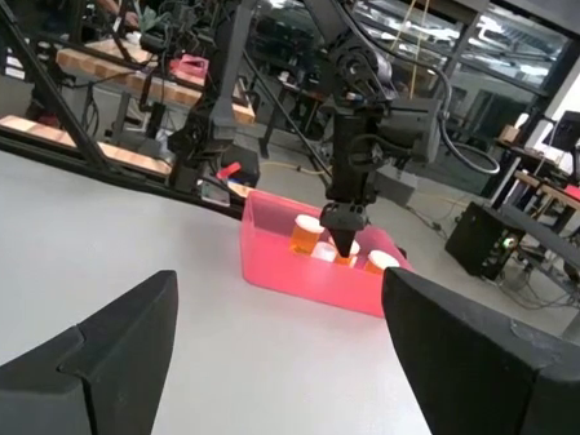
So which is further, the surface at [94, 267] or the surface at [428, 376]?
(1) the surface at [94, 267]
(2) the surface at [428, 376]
(1) the surface at [94, 267]
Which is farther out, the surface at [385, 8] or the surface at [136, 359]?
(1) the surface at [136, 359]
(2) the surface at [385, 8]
(2) the surface at [385, 8]
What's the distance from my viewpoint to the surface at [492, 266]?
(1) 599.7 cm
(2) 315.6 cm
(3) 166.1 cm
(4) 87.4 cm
(2) 315.6 cm
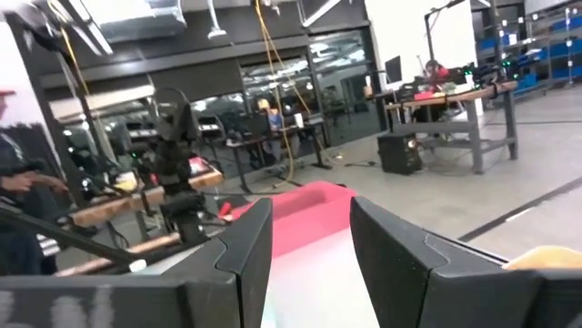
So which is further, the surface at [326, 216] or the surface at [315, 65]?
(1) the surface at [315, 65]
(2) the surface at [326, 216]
(1) the surface at [315, 65]
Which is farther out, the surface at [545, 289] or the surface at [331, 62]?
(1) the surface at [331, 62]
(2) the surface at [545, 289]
(1) the surface at [331, 62]
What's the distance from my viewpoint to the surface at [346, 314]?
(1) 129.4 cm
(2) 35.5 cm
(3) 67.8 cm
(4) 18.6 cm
(2) 35.5 cm
